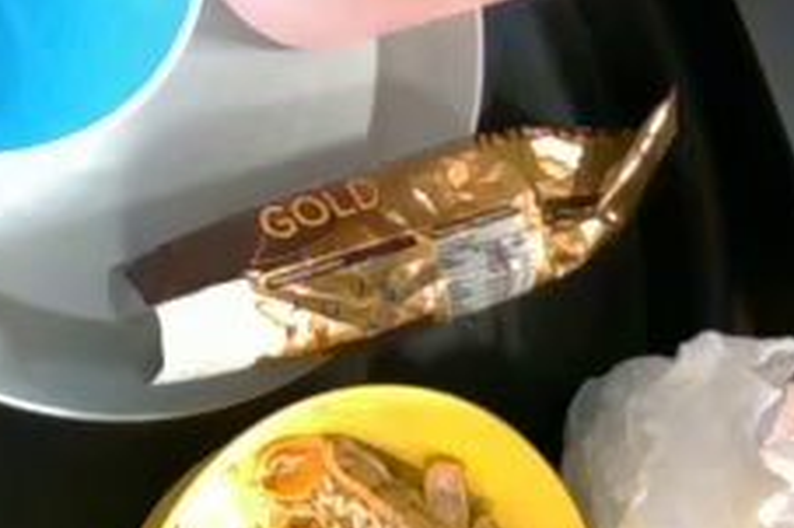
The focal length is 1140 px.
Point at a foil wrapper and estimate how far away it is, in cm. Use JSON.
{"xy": [414, 243], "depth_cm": 26.8}
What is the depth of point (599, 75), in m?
0.329
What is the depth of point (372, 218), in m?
0.262
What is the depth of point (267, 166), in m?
0.287
